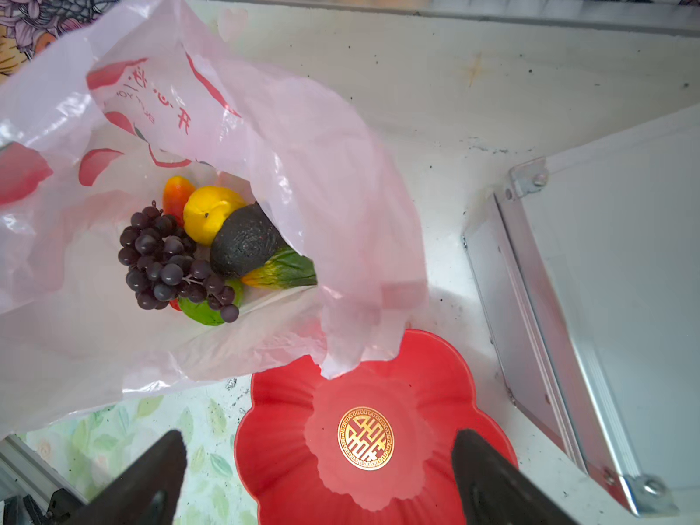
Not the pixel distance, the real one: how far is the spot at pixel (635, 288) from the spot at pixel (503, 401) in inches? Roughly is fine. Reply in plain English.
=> I get 7 in.
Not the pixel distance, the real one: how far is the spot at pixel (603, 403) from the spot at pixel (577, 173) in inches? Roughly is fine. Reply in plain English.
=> I get 4 in.
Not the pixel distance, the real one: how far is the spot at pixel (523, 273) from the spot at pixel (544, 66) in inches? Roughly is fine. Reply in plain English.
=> I get 10 in.
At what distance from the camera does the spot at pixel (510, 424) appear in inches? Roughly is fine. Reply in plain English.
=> Approximately 11 in.
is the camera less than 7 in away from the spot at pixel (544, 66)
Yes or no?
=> no
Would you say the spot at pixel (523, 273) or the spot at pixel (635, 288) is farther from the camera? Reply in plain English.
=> Farther: the spot at pixel (523, 273)
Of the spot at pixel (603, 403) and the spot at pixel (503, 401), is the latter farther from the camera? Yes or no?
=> yes
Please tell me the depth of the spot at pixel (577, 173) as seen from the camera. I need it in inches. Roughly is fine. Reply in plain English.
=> Somewhere near 6 in.
